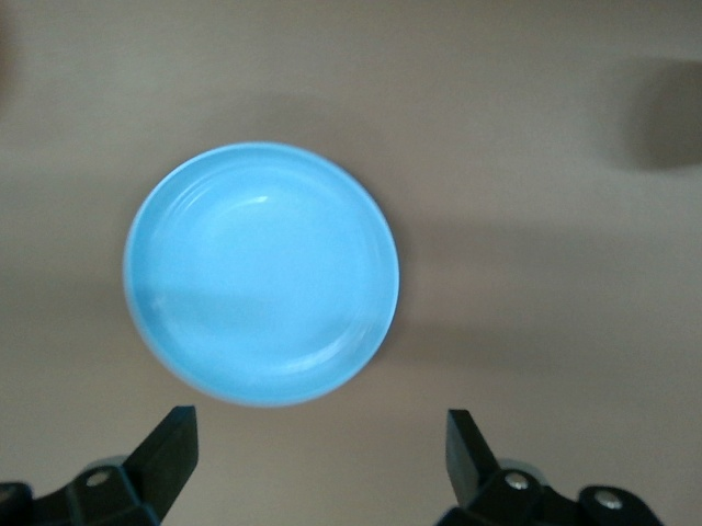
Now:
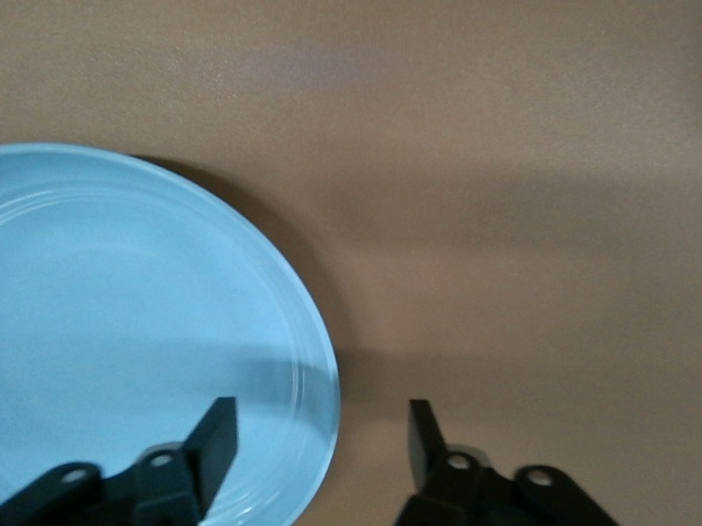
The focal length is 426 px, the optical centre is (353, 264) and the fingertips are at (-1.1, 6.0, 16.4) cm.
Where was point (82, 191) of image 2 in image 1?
[264, 169]
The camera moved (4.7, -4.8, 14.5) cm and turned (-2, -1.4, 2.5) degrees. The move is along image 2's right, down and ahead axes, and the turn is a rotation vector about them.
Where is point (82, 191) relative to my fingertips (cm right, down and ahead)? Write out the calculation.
Same point in image 1: (264, 169)
Lens distortion: small
Without the rotation = (264, 169) rotated by (2, 1.4, -2.5) degrees = (270, 158)
Parallax in x = 270 - 82 = 188 px
Pixels from centre = 270 - 353 = -83 px
Depth = (focal length * move right - pixels from centre * move ahead) / parallax = (426 * 4.7 - (-83) * 14.5) / 188 = (2002.2 - (-1203.5)) / 188 = 3205.7 / 188 = 17.1 cm
Right of the camera = (x - centre x) * depth / focal length = (82 - 353) * 17.1 / 426 = -10.9 cm
Down from the camera = (y - centre y) * depth / focal length = (191 - 264) * 17.1 / 426 = -2.9 cm
From the fingertips = (right, down, depth) - fingertips = (-10.9, -2.9, 17.1) - (-1.1, 6.0, 16.4) = (-9.8, -8.9, 0.7) cm
Between the fingers? no
